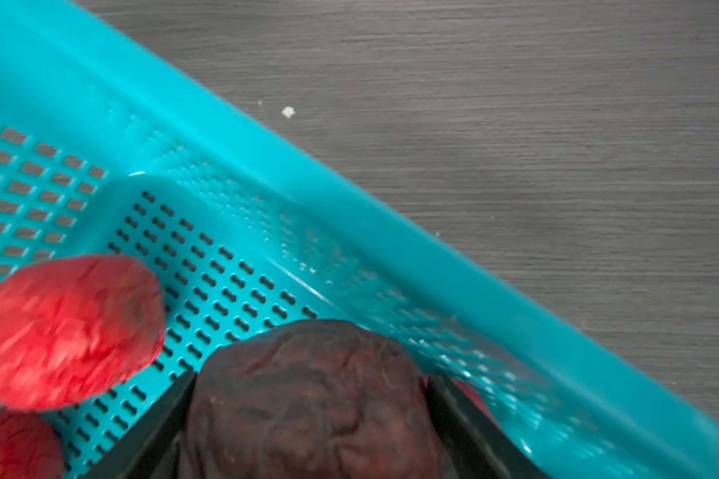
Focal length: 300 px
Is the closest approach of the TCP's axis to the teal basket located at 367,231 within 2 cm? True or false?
false
